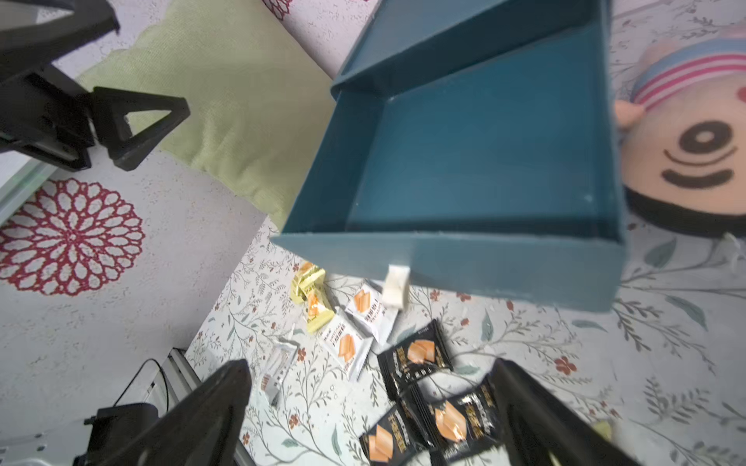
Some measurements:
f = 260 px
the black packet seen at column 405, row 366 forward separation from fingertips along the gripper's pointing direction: 13.1 cm
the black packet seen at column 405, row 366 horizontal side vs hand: right
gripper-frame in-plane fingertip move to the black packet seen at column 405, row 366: 3.7 cm to the right, 16.6 cm down
